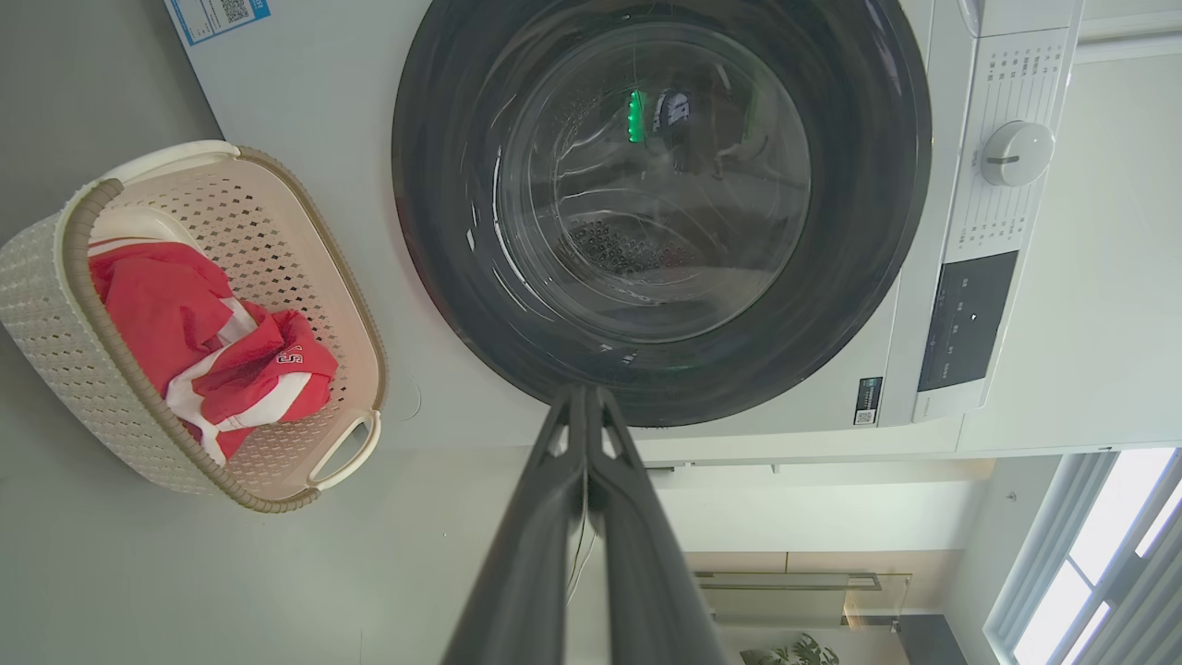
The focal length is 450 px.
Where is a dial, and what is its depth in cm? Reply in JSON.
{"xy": [1019, 146], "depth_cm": 37.0}
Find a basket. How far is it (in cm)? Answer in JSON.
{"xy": [207, 187], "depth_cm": 38.2}
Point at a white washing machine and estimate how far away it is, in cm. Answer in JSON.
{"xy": [679, 201], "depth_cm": 47.9}
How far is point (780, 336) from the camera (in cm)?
45.9
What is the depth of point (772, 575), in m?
3.790
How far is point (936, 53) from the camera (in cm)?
35.1
